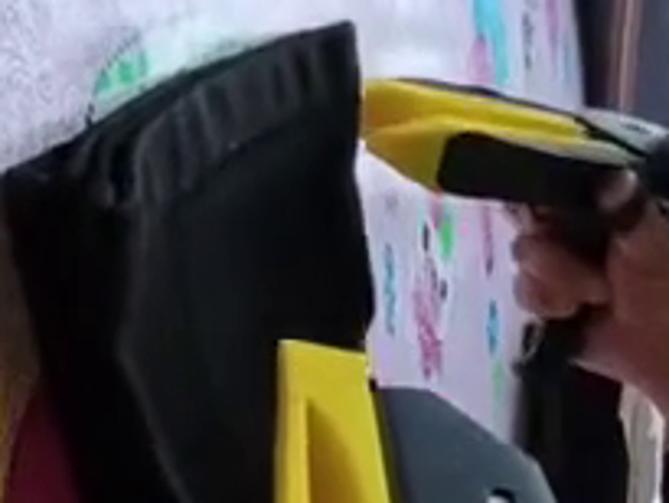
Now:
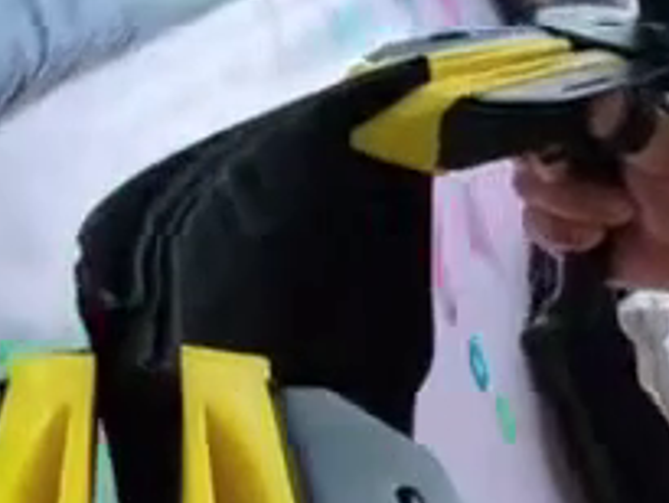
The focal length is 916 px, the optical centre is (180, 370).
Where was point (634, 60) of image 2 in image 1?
moved
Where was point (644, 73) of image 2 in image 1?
moved
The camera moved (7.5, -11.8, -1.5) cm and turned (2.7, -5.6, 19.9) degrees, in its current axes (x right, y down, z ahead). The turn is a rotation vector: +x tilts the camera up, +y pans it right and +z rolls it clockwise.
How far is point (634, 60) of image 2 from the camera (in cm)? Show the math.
Match in image 1: it moved, so can't triangulate
Depth ≈ 27.6 cm
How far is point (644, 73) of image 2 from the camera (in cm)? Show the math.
Match in image 1: it moved, so can't triangulate
Depth ≈ 27.0 cm
